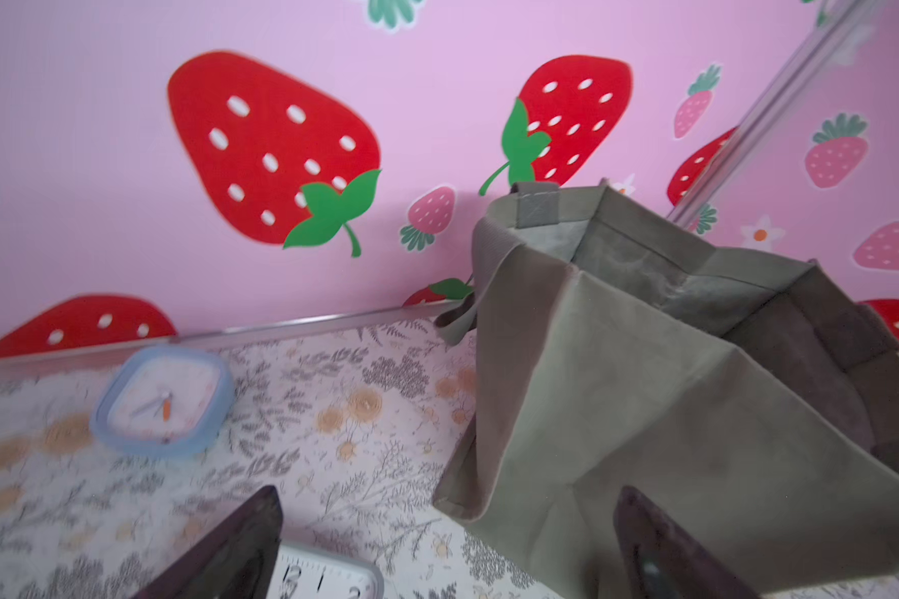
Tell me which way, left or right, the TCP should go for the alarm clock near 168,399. Left, no doubt.
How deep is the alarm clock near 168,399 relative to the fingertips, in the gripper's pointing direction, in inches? Around 7.2 in to go.
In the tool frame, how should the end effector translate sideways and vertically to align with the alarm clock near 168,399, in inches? It's 10.4 in to the left and 5.0 in down.
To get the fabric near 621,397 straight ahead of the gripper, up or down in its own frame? To aim directly at the fabric near 621,397, the end effector must shift, in its own frame, down.
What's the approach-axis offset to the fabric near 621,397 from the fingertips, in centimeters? It's 11.5 cm.
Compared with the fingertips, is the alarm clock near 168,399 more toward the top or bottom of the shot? The alarm clock near 168,399 is closer to the top edge than the fingertips.
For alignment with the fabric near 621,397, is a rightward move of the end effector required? yes
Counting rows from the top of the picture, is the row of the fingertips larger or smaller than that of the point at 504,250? The row number is larger for the fingertips.
